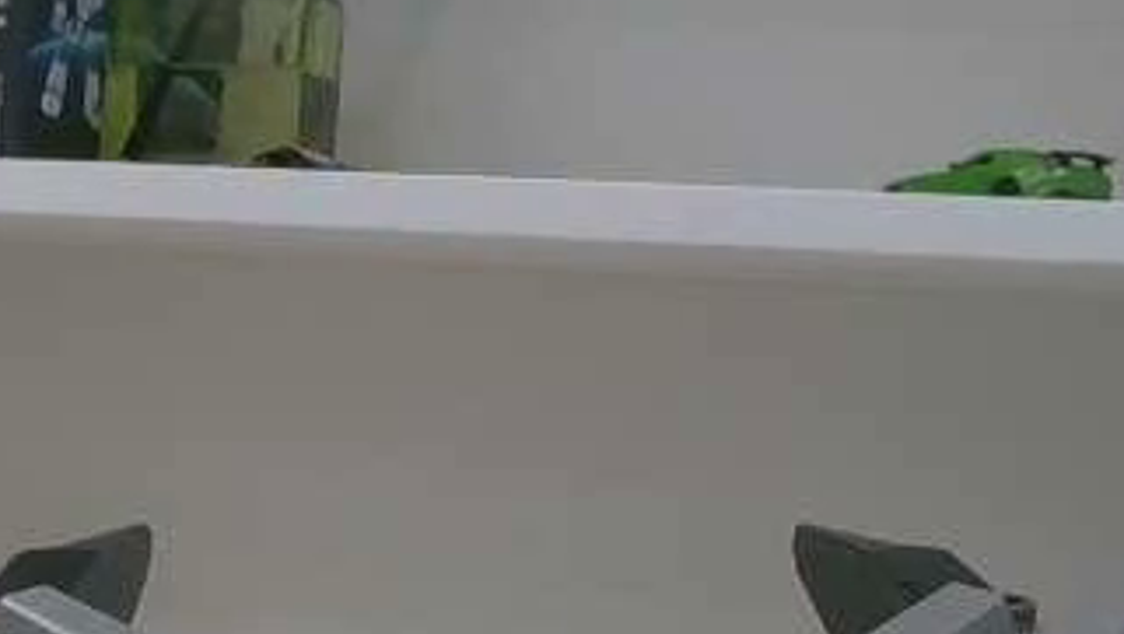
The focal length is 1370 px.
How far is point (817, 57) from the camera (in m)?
0.623
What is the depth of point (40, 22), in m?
0.514
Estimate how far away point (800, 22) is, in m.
0.625
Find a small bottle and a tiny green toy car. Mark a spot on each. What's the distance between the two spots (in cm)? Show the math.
Small bottle: pixel (225, 50), depth ≈ 55.0 cm
Tiny green toy car: pixel (1055, 166), depth ≈ 43.8 cm
Gap across the image ≈ 28.5 cm
Depth gap = 55.0 - 43.8 = 11.2 cm
Total distance = sqrt(gap across the image^2 + depth gap^2) = sqrt(28.5^2 + 11.2^2) = 30.6 cm
